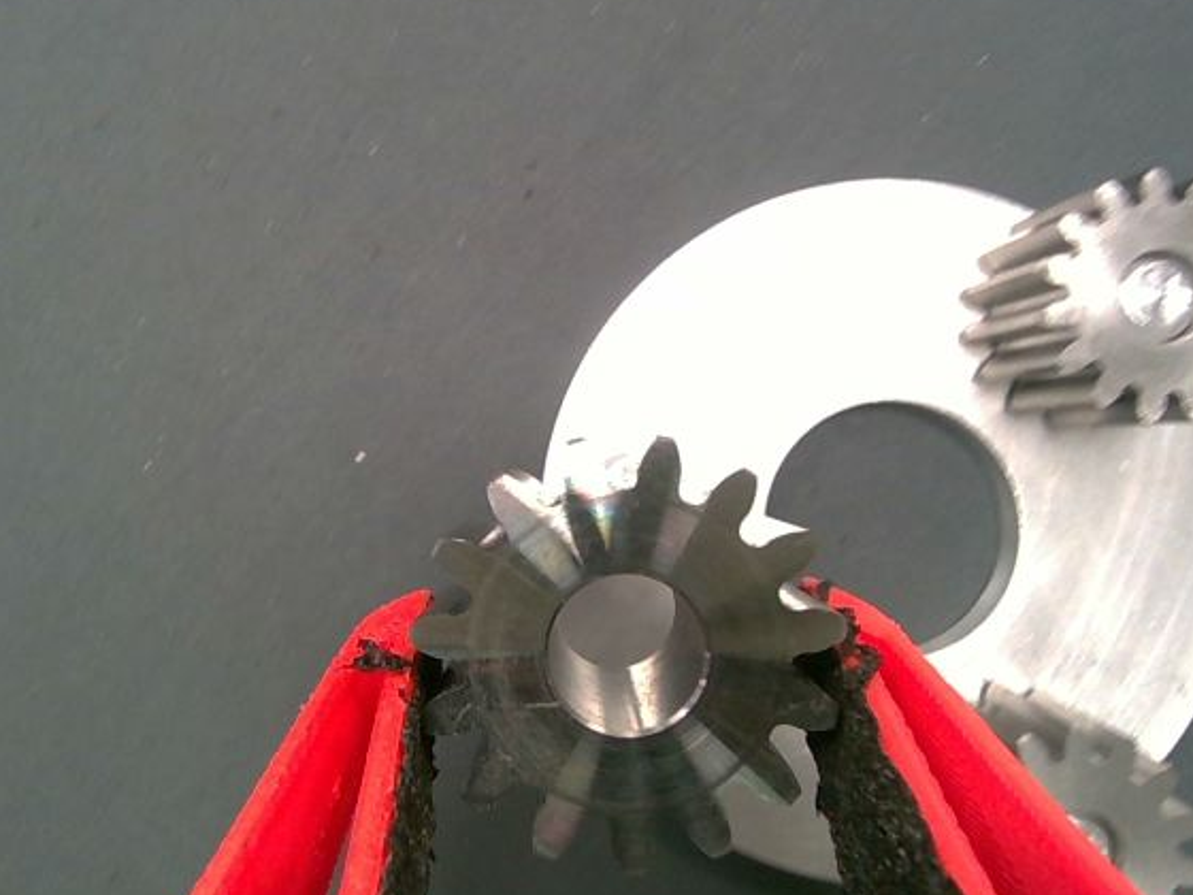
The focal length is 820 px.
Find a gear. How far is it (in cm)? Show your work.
Pixel: (680, 682)
Edges: (430, 706), (835, 613)
Apparent span = sqrt((835 - 430)^2 + (706 - 613)^2) = 416 px
Physical span ≈ 3.9 cm
Depth = focal length * physical span / apparent span = 820 * 3.9 / 416 = 7.7 cm
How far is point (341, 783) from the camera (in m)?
0.072
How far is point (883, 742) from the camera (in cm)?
7.1
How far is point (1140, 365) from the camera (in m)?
0.131
